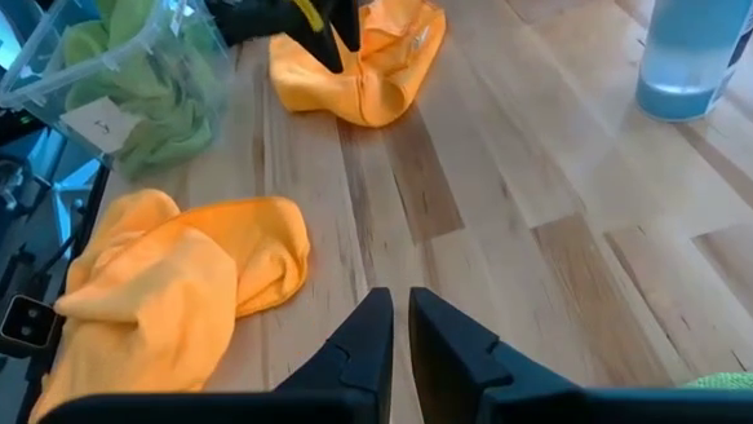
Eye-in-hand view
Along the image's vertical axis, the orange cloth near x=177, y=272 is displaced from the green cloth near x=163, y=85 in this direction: down.
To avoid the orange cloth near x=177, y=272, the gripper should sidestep right.
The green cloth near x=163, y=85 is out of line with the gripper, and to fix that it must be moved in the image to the right.
